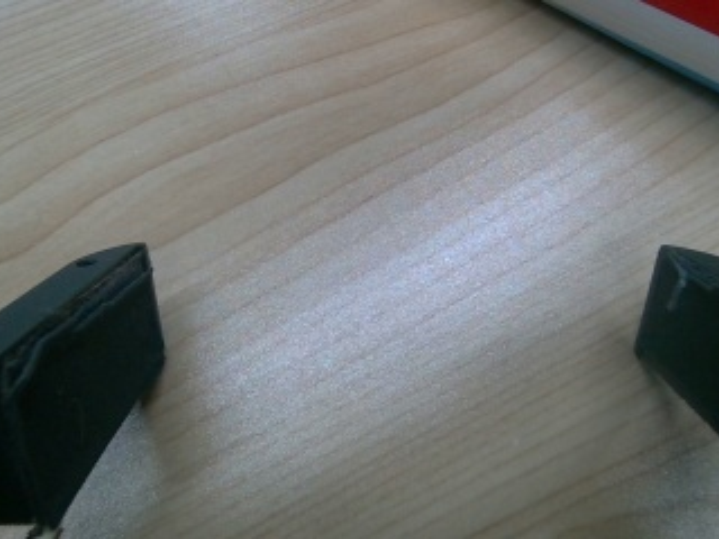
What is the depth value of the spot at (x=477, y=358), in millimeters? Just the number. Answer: 99
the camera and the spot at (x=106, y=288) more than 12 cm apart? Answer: No
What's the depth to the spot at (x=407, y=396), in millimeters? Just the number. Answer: 96
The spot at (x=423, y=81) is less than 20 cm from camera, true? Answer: Yes
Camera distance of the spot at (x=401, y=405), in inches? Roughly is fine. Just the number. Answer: 4
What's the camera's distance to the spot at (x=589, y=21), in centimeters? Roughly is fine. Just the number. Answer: 13
